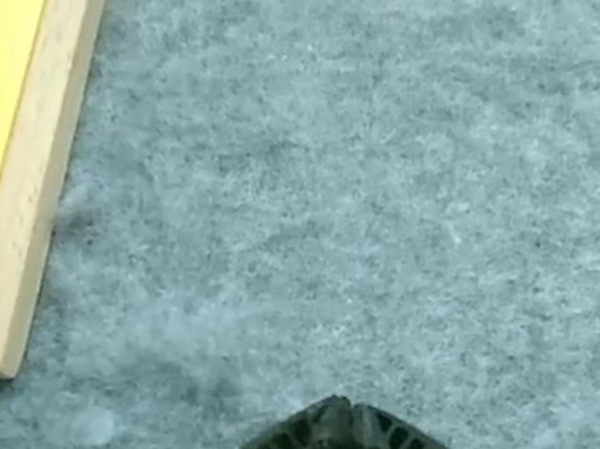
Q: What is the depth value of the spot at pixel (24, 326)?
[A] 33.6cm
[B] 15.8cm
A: [B] 15.8cm
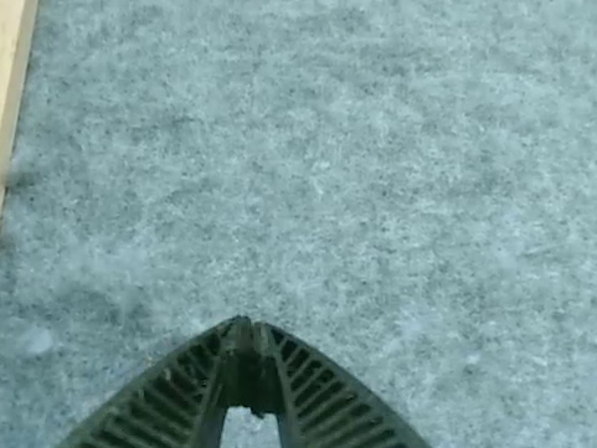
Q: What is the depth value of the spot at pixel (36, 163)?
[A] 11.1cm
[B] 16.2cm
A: [B] 16.2cm
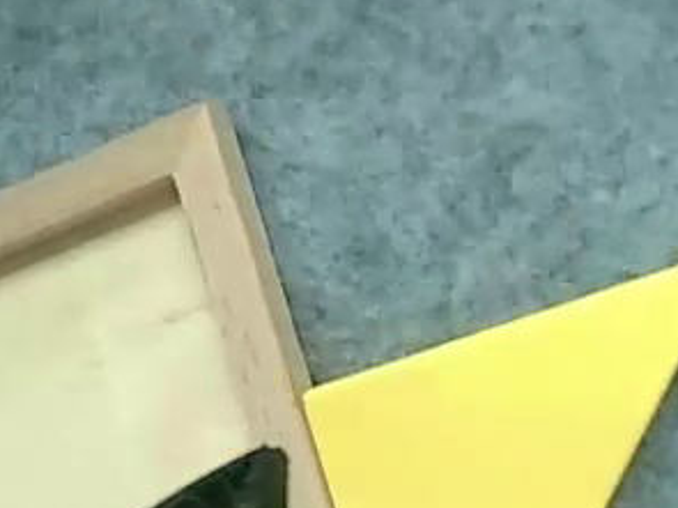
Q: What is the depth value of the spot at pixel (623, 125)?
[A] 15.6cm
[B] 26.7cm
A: [A] 15.6cm
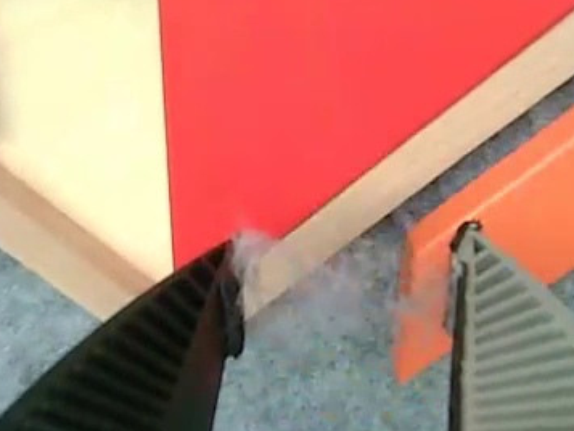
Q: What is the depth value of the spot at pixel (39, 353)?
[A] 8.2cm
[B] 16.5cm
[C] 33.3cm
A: [B] 16.5cm
